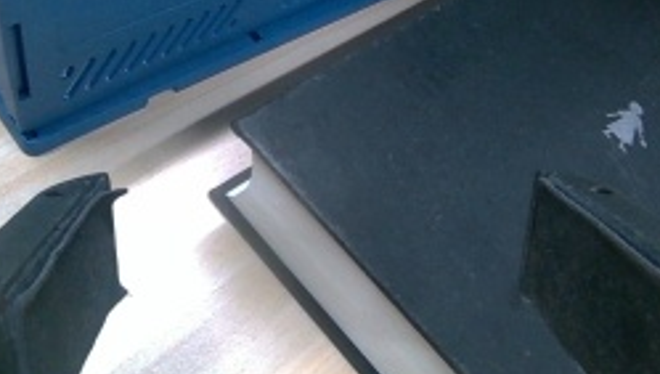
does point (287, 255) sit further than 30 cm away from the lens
nope
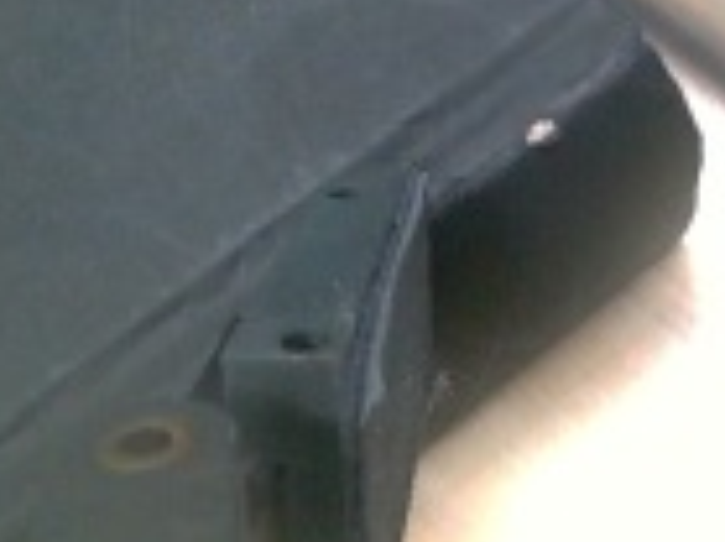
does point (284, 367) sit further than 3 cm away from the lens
yep
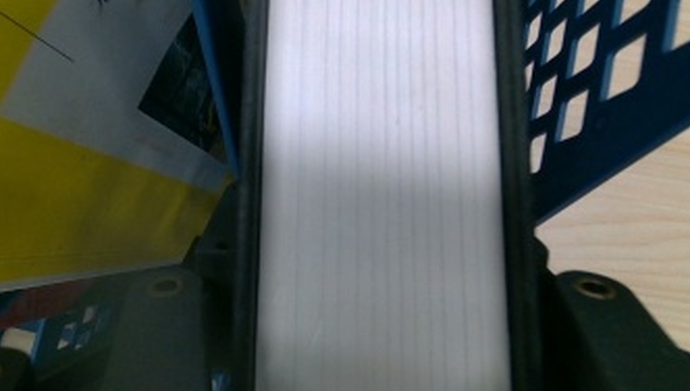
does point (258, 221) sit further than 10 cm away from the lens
nope
